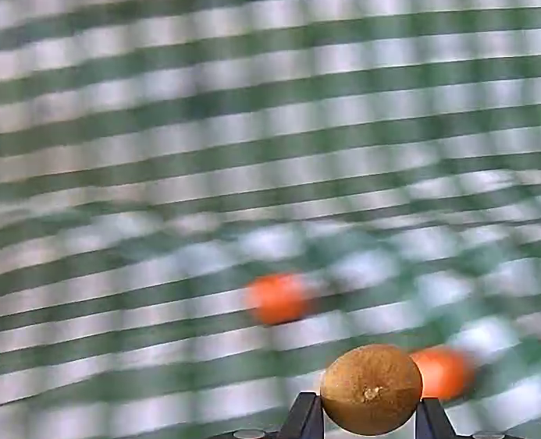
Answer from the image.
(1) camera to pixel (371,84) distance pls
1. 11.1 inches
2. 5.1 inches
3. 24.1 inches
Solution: 3
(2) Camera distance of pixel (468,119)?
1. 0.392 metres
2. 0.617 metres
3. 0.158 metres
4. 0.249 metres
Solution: 2
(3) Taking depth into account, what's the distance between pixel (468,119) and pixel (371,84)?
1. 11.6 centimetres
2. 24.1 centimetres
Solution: 1
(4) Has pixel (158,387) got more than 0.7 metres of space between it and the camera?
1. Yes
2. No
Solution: 2
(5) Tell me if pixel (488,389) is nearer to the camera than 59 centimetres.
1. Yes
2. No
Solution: 1
